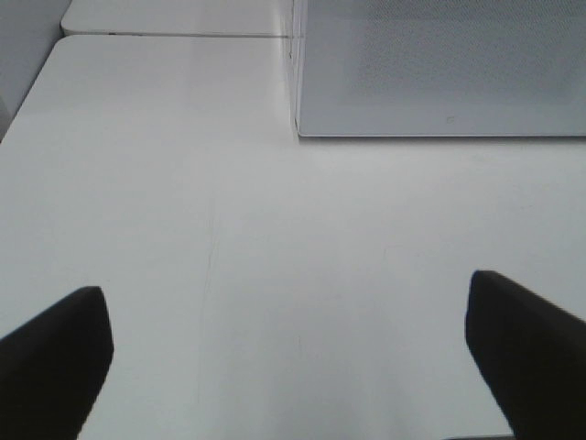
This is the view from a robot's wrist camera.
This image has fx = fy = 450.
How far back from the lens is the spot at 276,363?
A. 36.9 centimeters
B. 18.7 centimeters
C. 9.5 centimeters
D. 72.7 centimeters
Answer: A. 36.9 centimeters
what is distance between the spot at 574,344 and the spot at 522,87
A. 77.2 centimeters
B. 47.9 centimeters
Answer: B. 47.9 centimeters
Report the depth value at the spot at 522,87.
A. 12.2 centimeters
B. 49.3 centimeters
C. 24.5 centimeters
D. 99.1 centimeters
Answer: B. 49.3 centimeters
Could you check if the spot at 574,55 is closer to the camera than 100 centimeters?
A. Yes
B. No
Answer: A. Yes
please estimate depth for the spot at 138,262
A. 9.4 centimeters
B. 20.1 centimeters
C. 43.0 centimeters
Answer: C. 43.0 centimeters
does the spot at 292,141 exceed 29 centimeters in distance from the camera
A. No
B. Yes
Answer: B. Yes
